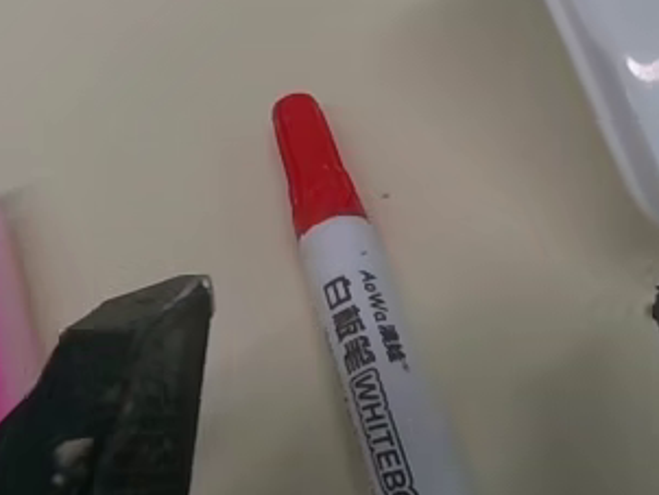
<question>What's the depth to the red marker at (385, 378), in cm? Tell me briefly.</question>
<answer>Approximately 13.2 cm.</answer>
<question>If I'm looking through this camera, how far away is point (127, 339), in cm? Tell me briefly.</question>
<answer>8.3 cm or so.</answer>
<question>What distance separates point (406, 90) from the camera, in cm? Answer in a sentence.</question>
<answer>Its depth is about 17.6 cm.</answer>
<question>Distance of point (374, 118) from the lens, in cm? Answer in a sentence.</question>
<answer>It's 17.3 cm away.</answer>
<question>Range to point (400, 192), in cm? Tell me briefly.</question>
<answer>Estimated at 16.3 cm.</answer>
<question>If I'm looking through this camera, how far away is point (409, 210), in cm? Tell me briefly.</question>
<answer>Roughly 16.1 cm from the viewpoint.</answer>
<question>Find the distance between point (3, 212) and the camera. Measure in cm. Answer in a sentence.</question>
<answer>The depth is 17.0 cm.</answer>
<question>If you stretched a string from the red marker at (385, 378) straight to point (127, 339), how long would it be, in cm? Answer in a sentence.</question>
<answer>I get 5.7 cm.</answer>
